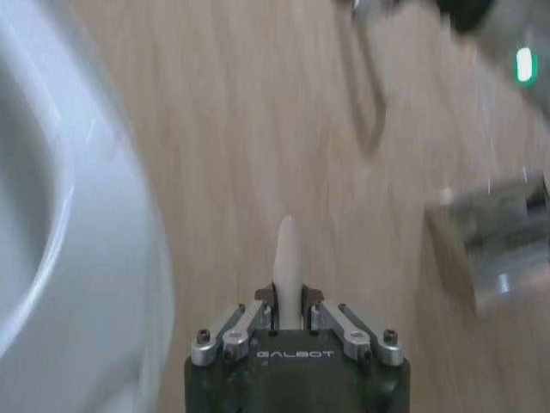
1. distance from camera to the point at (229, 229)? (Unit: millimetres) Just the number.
584
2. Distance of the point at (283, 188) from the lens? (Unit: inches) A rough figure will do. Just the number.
22
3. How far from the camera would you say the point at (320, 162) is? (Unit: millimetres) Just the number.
547
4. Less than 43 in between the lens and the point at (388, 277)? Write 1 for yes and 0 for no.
1
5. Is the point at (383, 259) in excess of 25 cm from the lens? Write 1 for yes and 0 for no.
1
